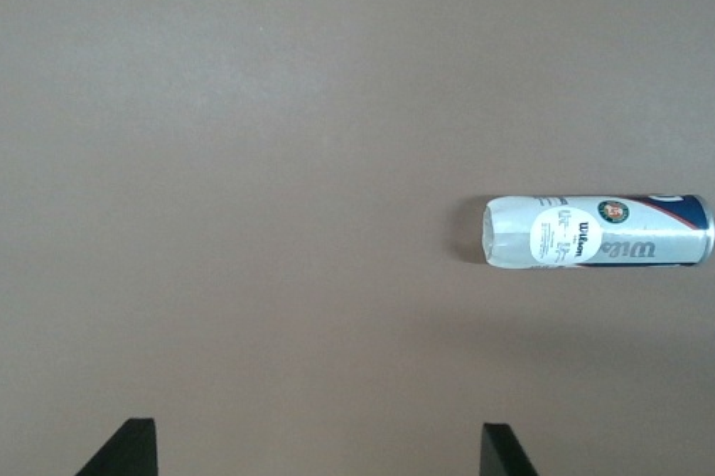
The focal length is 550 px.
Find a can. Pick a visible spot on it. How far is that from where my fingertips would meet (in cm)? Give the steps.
Where the fingertips would meet: at (319, 454), depth ≈ 16.4 cm
Can: at (538, 232), depth ≈ 54.3 cm
Ahead = object depth - fingertip depth = 54.3 - 16.4 = 37.9 cm
Right of the fingertips ≈ 19.1 cm
Down from the fingertips ≈ -7.6 cm
Straight-line distance = √(ahead² + right² + down²) = √(37.9² + 19.1² + (-7.6)²) = 43.1 cm
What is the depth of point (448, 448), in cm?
66.5
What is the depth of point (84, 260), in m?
0.649
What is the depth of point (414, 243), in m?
0.625
